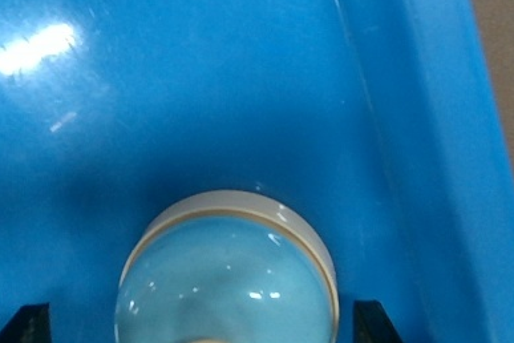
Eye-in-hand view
claw tip to the pale blue bell @ <226, 329> distance: 42 millimetres
